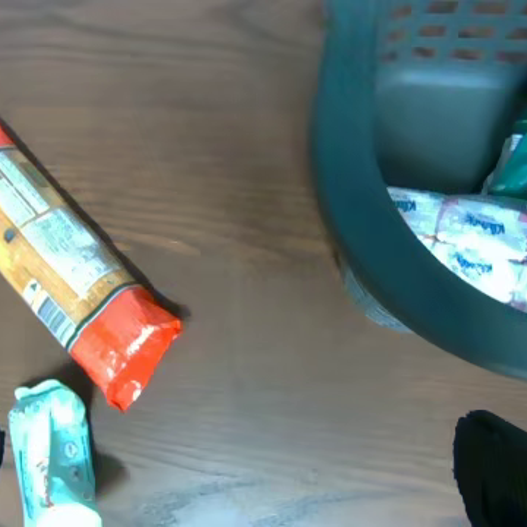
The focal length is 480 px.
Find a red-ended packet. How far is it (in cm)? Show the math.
Location: (101, 315)
Edges: (12, 286), (84, 224)
Size in the image = √((84 - 12)² + (286 - 224)²) = 95 px
Real size ≈ 8.0 cm
Depth = focal length × real size / size in the image = 480 × 8.0 / 95 = 40.4 cm
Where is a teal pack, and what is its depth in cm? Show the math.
Location: (50, 434)
Edges: (14, 461), (91, 451)
Size in the image = √((91 - 14)² + (461 - 451)²) = 78 px
Real size ≈ 5.6 cm
Depth = focal length × real size / size in the image = 480 × 5.6 / 78 = 34.5 cm
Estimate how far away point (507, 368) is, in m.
0.122
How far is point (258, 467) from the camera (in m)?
0.378
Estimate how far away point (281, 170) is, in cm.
43.6
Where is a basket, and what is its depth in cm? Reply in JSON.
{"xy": [434, 63], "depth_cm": 40.4}
